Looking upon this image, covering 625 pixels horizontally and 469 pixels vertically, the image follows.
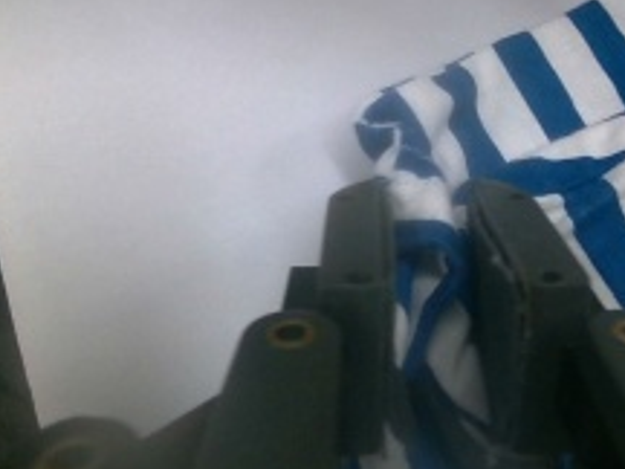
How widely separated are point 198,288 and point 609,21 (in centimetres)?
10.2

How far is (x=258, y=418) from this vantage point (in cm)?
6.0

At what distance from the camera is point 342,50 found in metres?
0.135

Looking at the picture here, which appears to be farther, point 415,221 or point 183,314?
point 183,314

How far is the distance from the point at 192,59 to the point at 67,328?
0.061m

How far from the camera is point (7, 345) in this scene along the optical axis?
0.771 feet

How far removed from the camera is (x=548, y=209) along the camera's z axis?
0.094m

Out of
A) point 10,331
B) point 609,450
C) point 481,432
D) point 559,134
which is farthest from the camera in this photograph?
point 10,331

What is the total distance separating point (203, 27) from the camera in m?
0.141

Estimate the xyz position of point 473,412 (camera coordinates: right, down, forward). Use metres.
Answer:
(0.022, 0.025, 0.087)

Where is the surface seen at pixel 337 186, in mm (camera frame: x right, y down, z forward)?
(5, -8, 110)

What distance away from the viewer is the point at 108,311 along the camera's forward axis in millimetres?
119

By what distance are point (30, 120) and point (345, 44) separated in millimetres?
68

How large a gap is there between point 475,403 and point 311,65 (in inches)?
3.14

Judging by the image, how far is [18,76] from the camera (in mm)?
140

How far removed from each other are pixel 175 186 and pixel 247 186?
0.014 m

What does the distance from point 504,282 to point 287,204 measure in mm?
55

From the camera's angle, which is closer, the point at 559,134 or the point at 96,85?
the point at 559,134

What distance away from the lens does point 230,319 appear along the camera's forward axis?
0.382 feet

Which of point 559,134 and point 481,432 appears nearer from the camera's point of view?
point 481,432

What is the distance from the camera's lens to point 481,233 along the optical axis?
86mm

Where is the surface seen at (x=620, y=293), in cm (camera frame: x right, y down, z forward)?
(4.6, 0.9, 9.0)

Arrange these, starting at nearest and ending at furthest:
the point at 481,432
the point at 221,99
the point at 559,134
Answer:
the point at 481,432, the point at 559,134, the point at 221,99
